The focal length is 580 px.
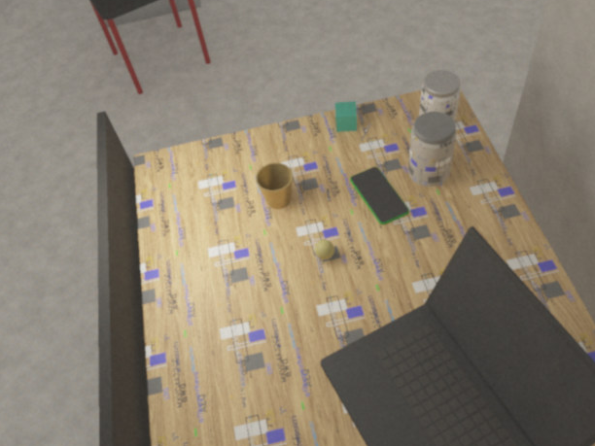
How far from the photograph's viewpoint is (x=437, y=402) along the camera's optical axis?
971mm

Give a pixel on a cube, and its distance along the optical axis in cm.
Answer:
(345,117), 133.4 cm

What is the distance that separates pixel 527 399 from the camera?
2.968ft

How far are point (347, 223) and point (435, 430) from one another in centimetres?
44.9

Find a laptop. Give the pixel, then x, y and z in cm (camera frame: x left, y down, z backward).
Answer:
[472,373], at (-30.1, 25.8, -99.5)

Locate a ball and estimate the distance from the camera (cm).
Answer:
(324, 249), 114.3 cm

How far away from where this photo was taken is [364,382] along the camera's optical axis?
39.57 inches

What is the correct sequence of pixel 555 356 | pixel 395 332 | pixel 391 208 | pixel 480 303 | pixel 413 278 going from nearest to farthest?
pixel 555 356 < pixel 480 303 < pixel 395 332 < pixel 413 278 < pixel 391 208

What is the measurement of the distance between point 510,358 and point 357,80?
2093 mm

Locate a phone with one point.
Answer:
(379,195)

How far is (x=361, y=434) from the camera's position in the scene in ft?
3.137

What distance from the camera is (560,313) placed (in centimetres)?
105.5

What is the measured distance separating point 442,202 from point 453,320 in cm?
29.9

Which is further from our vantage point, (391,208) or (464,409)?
(391,208)

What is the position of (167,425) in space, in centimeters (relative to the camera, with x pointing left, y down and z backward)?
(22.6, 35.2, -100.9)

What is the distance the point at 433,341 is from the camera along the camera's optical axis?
103.5cm

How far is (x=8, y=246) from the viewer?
7.971 feet

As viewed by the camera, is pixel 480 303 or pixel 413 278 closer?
pixel 480 303

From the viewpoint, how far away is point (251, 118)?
2.727m

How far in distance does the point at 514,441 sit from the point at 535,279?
1.036 feet

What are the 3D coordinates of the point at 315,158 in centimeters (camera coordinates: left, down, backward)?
(-4.1, -14.7, -133.3)
